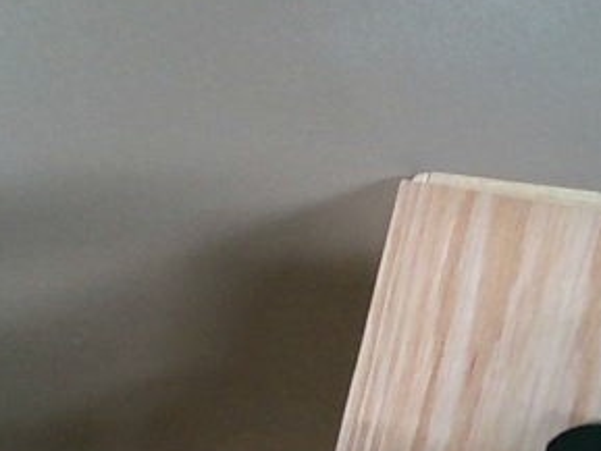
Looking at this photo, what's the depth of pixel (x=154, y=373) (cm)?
38.1 centimeters

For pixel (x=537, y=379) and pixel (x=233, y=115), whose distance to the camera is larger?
Pixel (x=233, y=115)

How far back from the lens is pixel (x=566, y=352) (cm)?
15.1 centimeters

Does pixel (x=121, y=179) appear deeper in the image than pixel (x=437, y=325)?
Yep

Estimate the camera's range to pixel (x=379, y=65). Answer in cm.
41.9 centimeters

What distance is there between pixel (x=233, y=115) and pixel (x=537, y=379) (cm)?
25.8 centimeters

